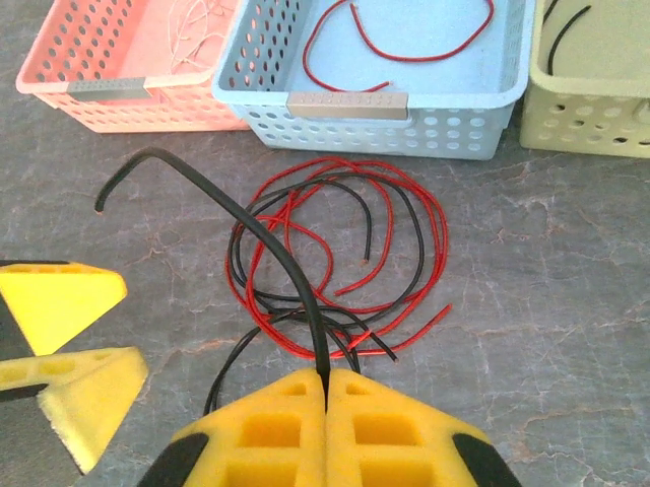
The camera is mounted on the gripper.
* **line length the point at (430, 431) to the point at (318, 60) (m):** 0.373
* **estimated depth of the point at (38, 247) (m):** 0.391
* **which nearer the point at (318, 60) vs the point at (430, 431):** point at (430, 431)
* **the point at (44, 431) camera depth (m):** 0.122
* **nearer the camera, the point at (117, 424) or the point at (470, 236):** point at (117, 424)
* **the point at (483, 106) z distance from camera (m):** 0.223
